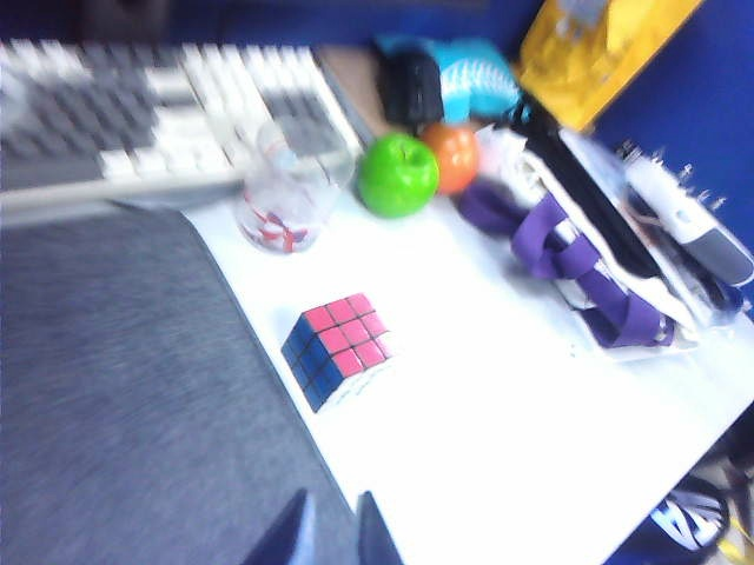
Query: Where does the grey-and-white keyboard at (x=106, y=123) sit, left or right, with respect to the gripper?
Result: Left
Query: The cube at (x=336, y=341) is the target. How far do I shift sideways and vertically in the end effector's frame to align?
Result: 1.1 inches left / 5.1 inches down
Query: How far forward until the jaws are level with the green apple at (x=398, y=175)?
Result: 16.5 inches
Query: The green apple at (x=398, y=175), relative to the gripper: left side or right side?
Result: Right
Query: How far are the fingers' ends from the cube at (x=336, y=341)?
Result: 10.5 inches
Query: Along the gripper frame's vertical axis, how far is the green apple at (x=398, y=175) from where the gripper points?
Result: 2.9 inches down
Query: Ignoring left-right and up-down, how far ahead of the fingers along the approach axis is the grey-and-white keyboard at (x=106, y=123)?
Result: 13.7 inches
